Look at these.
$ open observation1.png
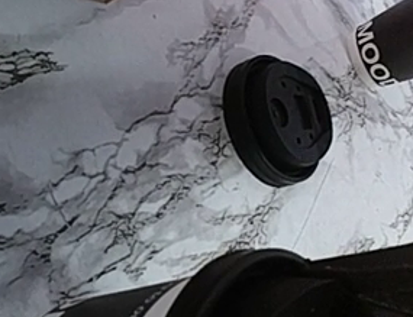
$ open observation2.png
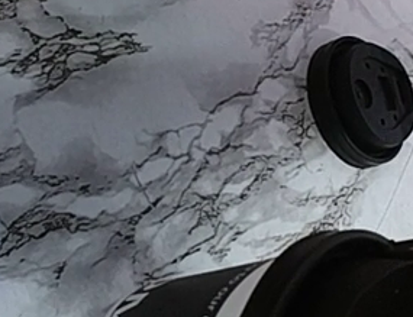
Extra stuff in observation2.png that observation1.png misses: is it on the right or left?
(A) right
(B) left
B
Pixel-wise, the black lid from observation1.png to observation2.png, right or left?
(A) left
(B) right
B
